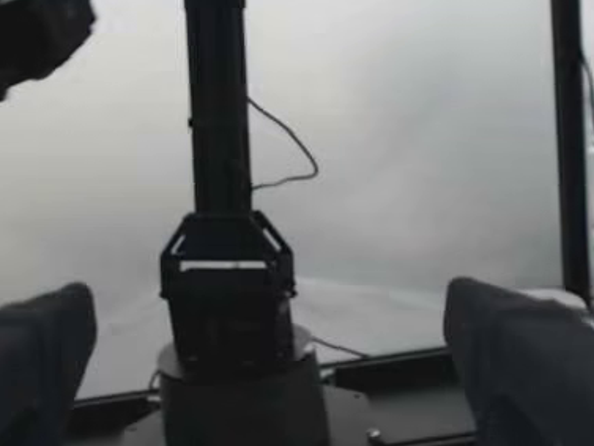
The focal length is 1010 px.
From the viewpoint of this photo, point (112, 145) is 0.97 m away.
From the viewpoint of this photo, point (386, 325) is 0.97 m away.
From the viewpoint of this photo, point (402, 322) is 0.97 m away.
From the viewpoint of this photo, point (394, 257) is 1.01 m away.
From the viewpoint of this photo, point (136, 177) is 0.99 m away.
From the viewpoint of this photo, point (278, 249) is 0.69 m away.
